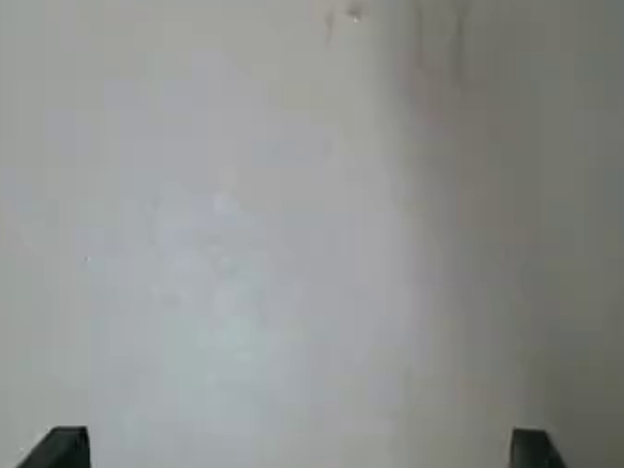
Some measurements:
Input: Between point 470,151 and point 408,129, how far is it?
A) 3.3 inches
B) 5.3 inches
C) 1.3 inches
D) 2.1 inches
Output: D)
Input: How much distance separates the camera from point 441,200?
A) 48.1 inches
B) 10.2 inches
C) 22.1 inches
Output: C)
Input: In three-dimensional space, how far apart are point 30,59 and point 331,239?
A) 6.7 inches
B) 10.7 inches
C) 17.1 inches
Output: B)
